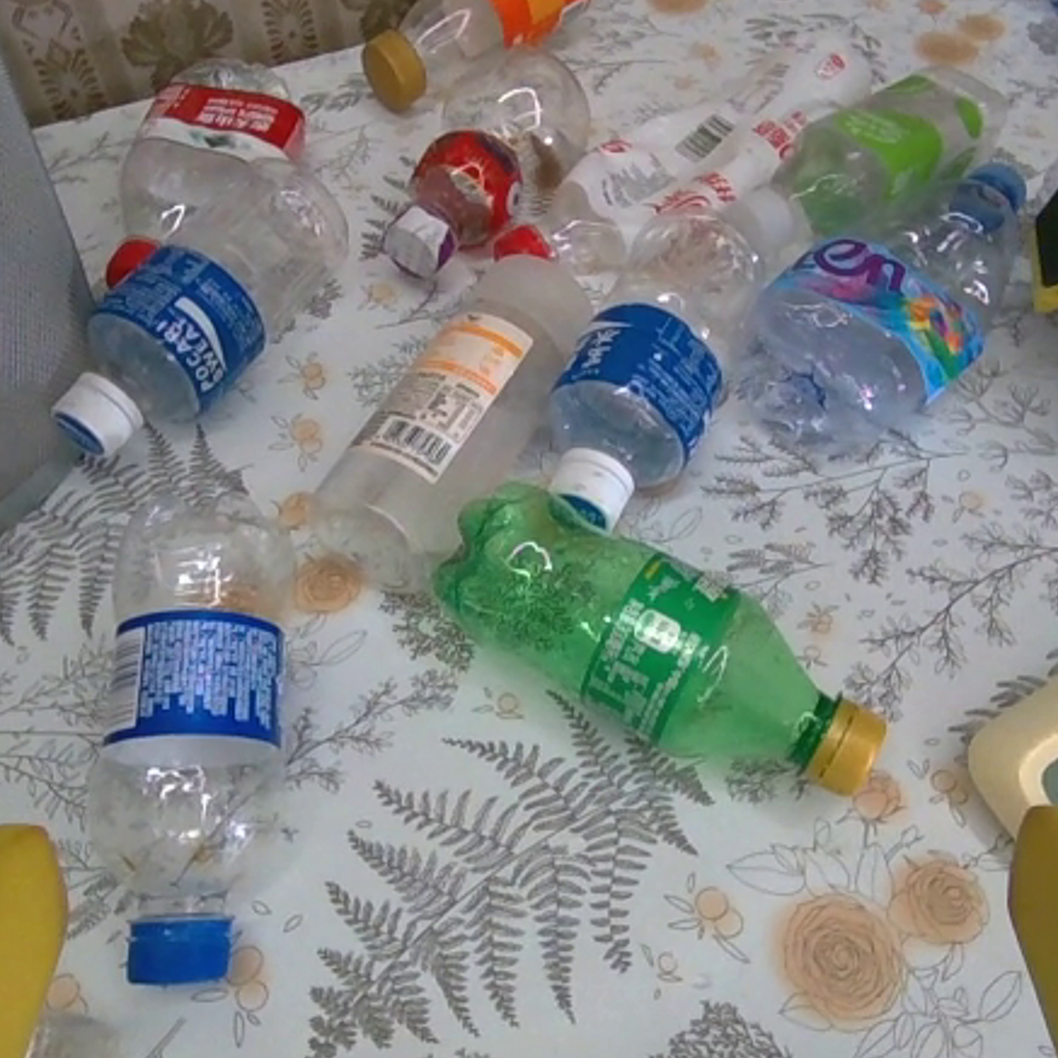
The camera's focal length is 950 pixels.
Query: Is the green bottle located at (662, 647) on the right-hand or left-hand side of the blue-capped bottle located at (190, 768) in this picture? Answer in JSON.
Result: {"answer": "right"}
Query: Can you confirm whether the blue-capped bottle located at (190, 768) is wider than 100 millimetres? Answer in JSON.
Result: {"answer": false}
Query: Is the green bottle located at (662, 647) wider than 90 millimetres across? Answer in JSON.
Result: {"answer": false}
